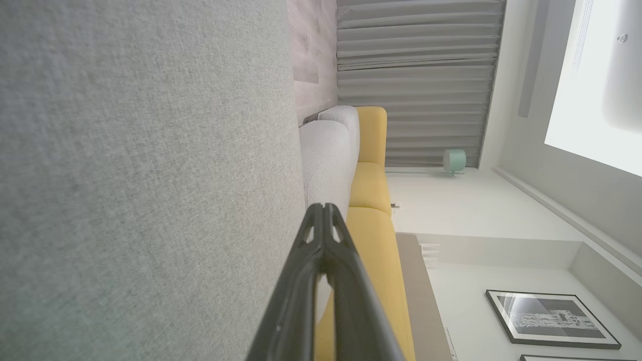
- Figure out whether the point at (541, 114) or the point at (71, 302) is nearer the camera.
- The point at (71, 302)
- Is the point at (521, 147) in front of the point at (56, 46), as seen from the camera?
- Nope
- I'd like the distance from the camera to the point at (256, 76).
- 224mm
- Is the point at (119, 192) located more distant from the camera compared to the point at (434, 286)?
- Nope
